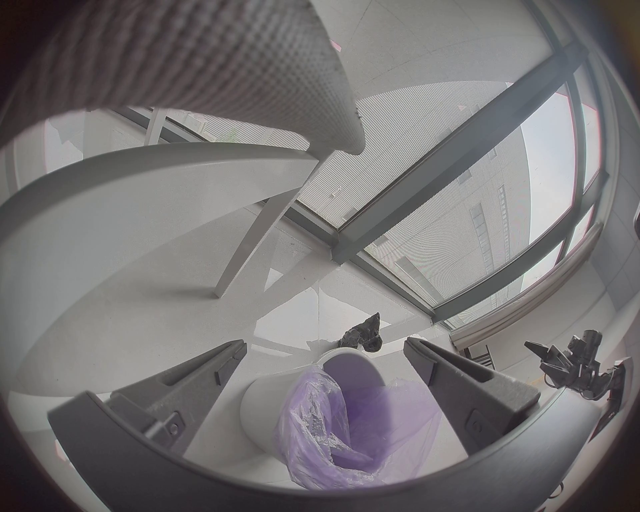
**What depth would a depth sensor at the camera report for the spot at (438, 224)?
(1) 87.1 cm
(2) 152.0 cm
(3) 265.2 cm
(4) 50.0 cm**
(1) 87.1 cm

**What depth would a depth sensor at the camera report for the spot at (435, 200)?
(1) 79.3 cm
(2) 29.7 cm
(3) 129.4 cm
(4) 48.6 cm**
(1) 79.3 cm

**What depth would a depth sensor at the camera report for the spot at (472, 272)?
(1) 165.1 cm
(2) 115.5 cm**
(2) 115.5 cm

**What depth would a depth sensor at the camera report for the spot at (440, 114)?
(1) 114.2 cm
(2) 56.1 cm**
(2) 56.1 cm

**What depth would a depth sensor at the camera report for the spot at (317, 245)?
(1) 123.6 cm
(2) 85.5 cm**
(2) 85.5 cm

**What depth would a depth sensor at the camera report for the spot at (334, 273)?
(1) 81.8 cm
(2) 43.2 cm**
(1) 81.8 cm

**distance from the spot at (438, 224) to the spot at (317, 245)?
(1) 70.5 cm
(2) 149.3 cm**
(1) 70.5 cm

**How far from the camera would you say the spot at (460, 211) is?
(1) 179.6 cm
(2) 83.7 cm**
(2) 83.7 cm

